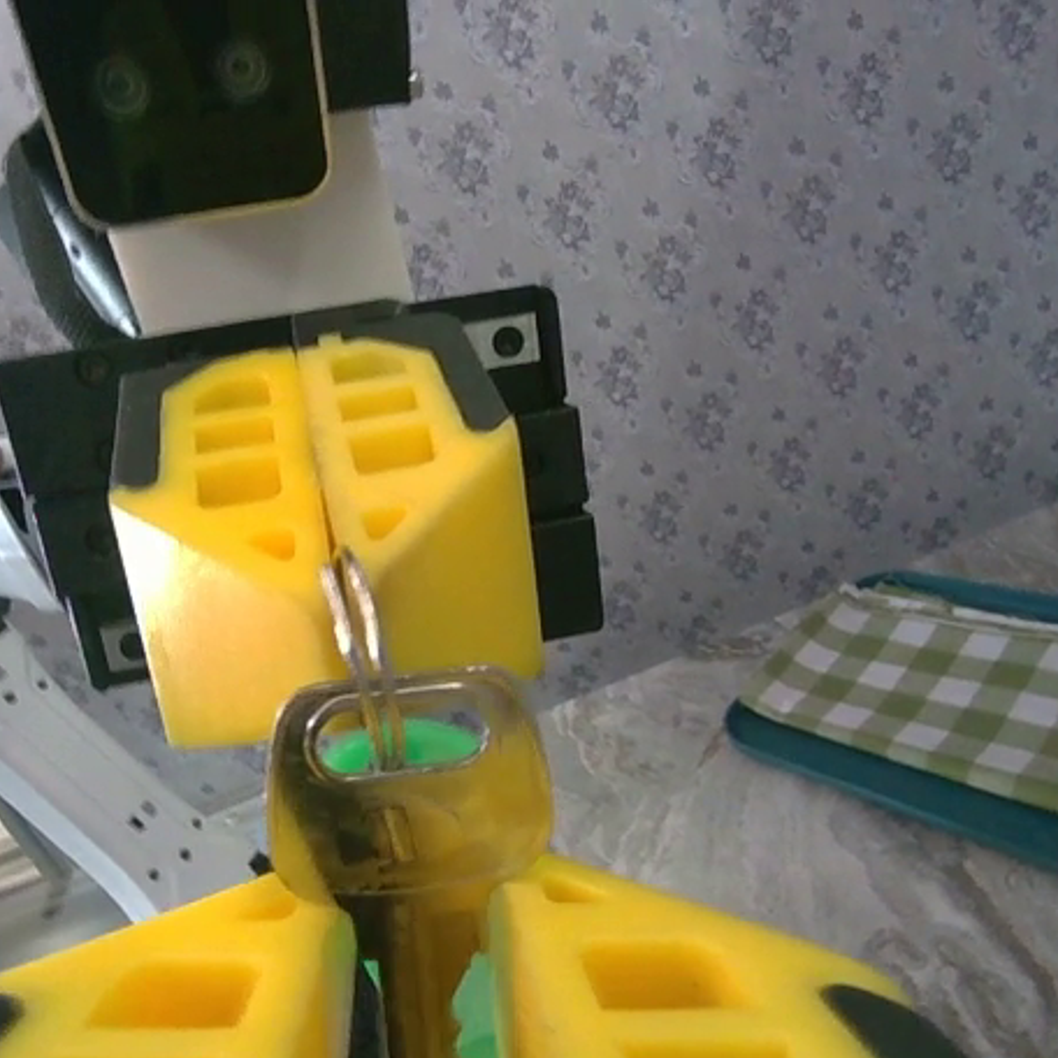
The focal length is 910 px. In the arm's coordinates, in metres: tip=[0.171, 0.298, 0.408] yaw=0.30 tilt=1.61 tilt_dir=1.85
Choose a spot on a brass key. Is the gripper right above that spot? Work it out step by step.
Brass key: pixel (409, 845)
Where the gripper would land: (419, 894)
Gap right in the picture ≈ 0.005 m
Gap up in the picture ≈ -0.009 m (measured in the arm's xy plane; from this camera angle, the point appears above the landing spot)
Picture right, in the arm's axes = (cos(yaw), sin(yaw)) = (cos(0.30), sin(0.30)) = (0.955, 0.296)
Picture up, in the arm's axes = (-sin(yaw), cos(yaw)) = (-0.296, 0.955)
Move = gap right · picture right + gap up · picture up = 0.005 · (0.955, 0.296) + (-0.009) · (-0.296, 0.955) = (0.007, -0.007) m
Target = tip + move = (0.171, 0.298) + (0.007, -0.007) = (0.178, 0.291) m
Distance to move = √(0.007² + (-0.007)²) = 0.010 m
Lined up (within 0.02 m)? 0.010 < 0.02, so yes
